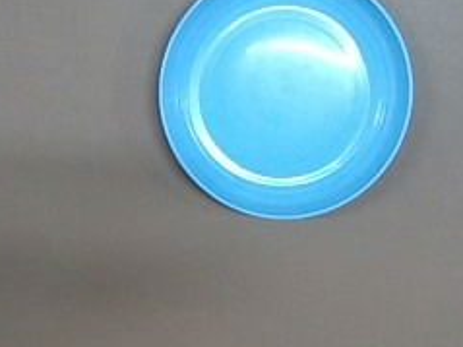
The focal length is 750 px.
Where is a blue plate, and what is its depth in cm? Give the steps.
Position in the image: (283, 90)
Edge pixels: (159, 92), (411, 92)
Size in pixels = 411 - 159 = 252 px
Physical size ≈ 19.6 cm
Depth = focal length · physical size / size in pixels = 750 · 19.6 / 252 = 58.3 cm
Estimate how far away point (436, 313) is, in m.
0.633
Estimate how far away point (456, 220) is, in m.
0.622
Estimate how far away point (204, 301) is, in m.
0.630
